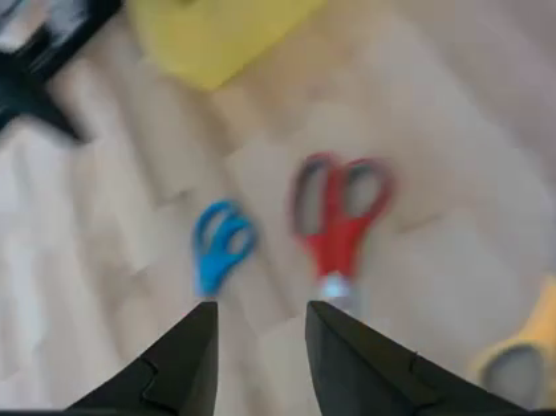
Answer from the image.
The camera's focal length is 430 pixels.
Would the gripper still be short of the red scissors at (339,212) after advancing 0.09 meters in the direction it points?
A. Yes B. No
Answer:
A
How far does the camera sit from the blue scissors at (222,248)?
A. 0.17 meters B. 0.36 meters
Answer:
B
gripper to the blue scissors at (222,248): go left or go right?
A. left B. right
Answer:
A
